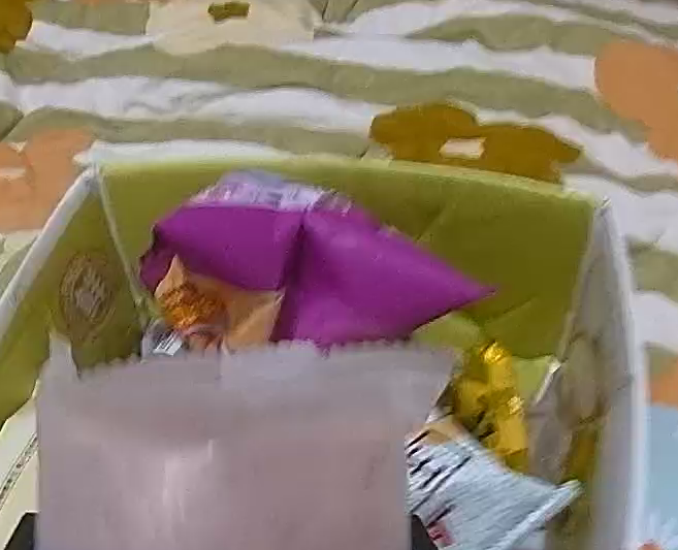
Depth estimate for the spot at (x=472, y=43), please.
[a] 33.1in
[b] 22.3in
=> [a]
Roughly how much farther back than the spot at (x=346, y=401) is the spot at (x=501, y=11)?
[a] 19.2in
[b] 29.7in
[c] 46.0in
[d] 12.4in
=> [b]
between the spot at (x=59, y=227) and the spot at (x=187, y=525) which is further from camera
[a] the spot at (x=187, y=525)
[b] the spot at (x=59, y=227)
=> [b]
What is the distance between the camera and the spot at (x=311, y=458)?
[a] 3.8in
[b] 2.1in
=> [a]
